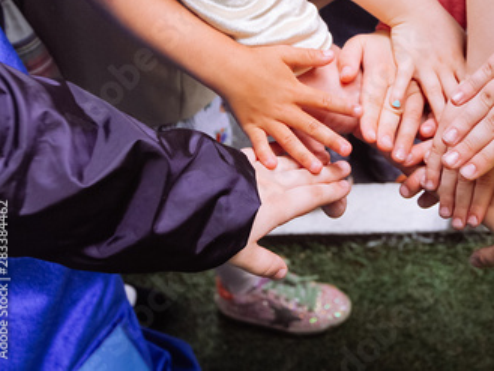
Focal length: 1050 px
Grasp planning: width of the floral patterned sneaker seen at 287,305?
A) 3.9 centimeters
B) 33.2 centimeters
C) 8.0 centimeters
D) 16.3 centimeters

C)

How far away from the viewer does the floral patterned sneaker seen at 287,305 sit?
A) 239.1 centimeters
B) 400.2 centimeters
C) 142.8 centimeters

C)

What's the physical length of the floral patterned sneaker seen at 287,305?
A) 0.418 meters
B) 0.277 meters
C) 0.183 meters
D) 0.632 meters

C)

